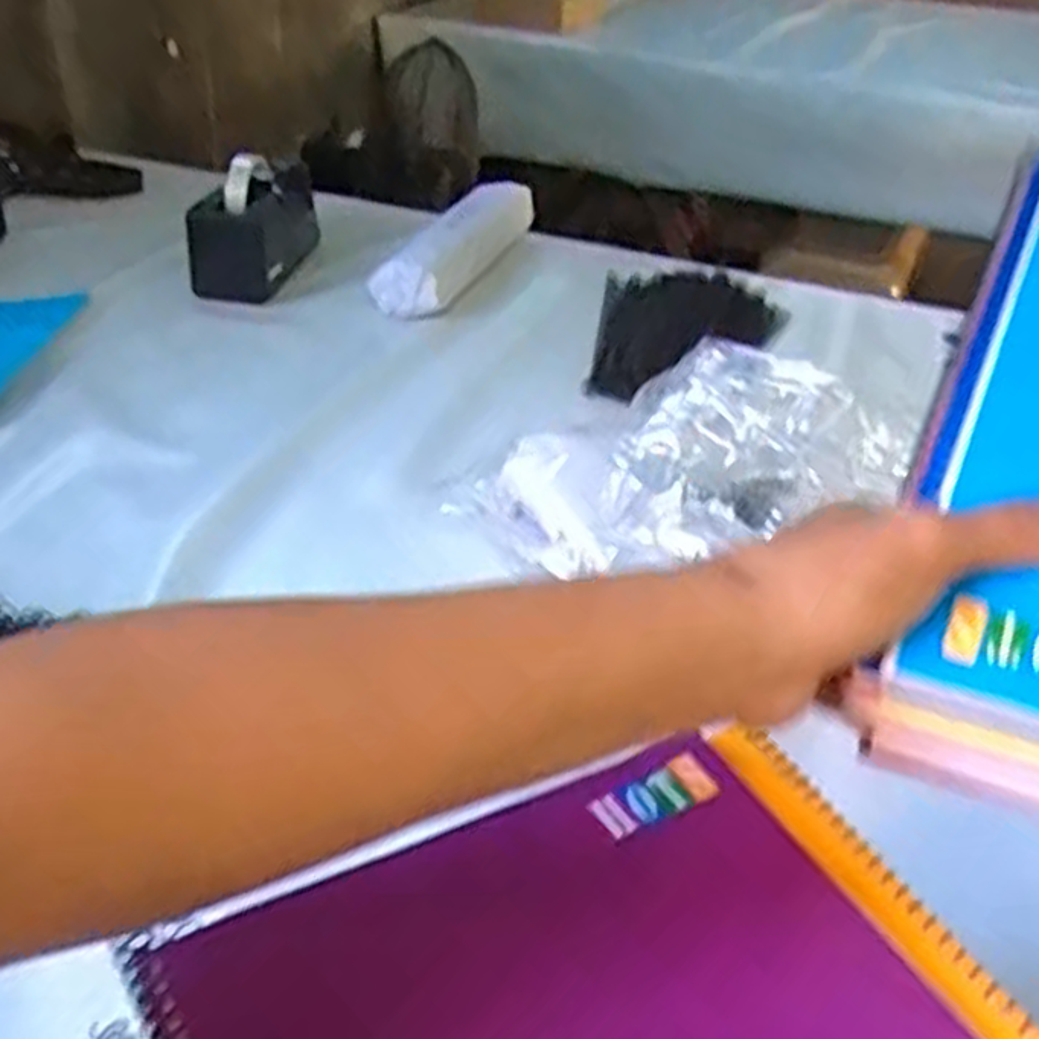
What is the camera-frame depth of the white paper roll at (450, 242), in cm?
119.8
